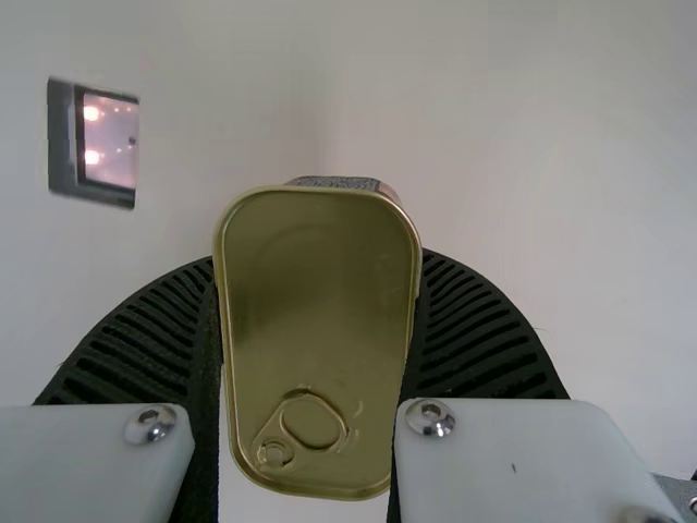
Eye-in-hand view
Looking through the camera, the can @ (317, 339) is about 118mm away.
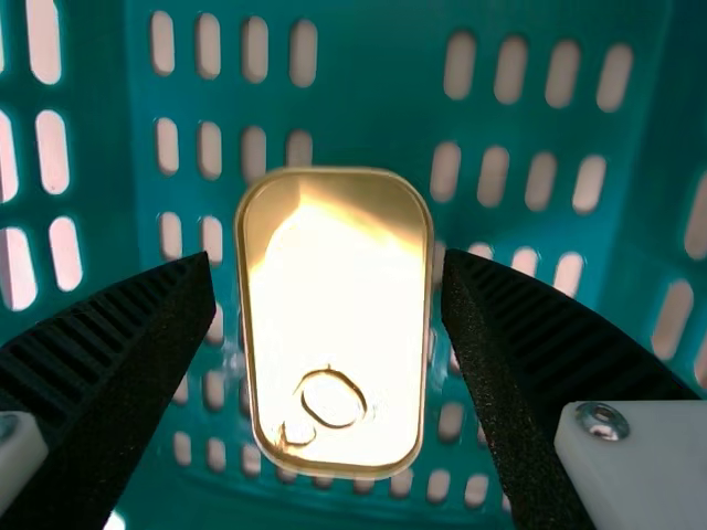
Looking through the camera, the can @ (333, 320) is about 134mm away.
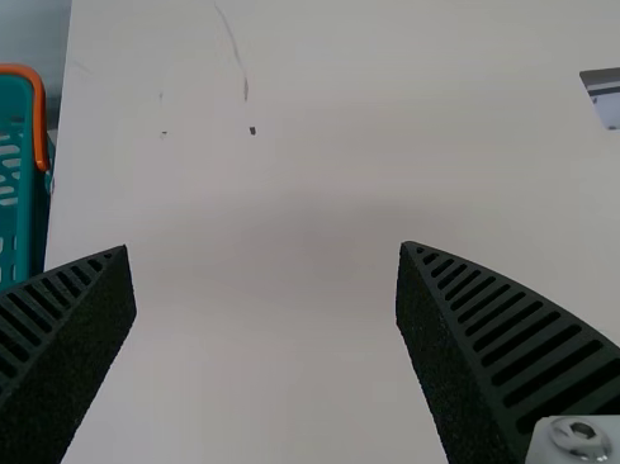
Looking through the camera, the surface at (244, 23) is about 369mm away.
